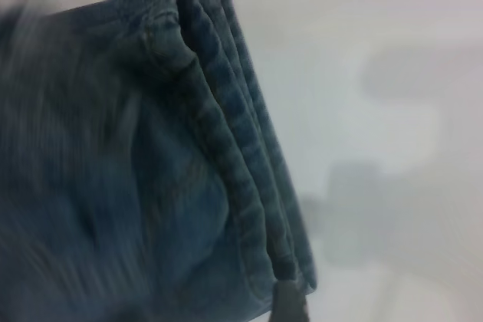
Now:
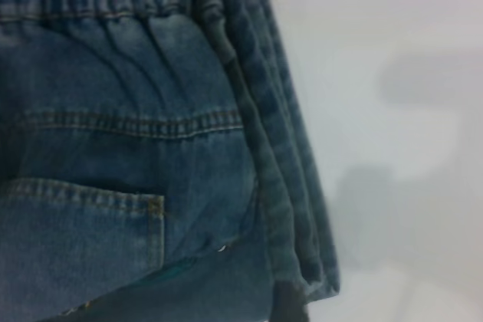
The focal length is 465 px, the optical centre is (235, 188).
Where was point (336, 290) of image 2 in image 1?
[312, 286]
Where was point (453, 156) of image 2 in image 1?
[423, 152]
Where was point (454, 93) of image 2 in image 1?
[422, 89]
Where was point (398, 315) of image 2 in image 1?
[374, 311]
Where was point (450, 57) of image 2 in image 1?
[417, 53]
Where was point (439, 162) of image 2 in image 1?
[410, 157]
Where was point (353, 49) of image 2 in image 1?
[321, 47]
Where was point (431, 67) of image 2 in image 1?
[398, 64]
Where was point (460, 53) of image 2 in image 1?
[427, 49]
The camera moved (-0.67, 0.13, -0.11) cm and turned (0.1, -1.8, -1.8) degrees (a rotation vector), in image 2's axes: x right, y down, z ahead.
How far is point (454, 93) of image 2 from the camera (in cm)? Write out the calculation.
Same point in image 1: (422, 89)
Lens distortion: small
Without the rotation = (422, 89) rotated by (-0.1, 1.8, 1.8) degrees = (442, 95)
Disparity in x = 442 − 454 = -12 px
Pixels from centre = 442 − 235 = 207 px
Depth = (focal length × move right − pixels from centre × move ahead) / disparity = (465 × (-0.67) − 207 × (-0.11)) / (-12) = (-311.55 − (-22.77)) / (-12) = -288.78 / (-12) = 24.1 cm
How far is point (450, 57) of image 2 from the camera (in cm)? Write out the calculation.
Same point in image 1: (417, 53)
Lens distortion: small
Without the rotation = (417, 53) rotated by (-0.1, 1.8, 1.8) degrees = (438, 58)
Disparity in x = 438 − 450 = -12 px
Pixels from centre = 438 − 235 = 203 px
Depth = (focal length × move right − pixels from centre × move ahead) / disparity = (465 × (-0.67) − 203 × (-0.11)) / (-12) = (-311.55 − (-22.33)) / (-12) = -289.22 / (-12) = 24.1 cm
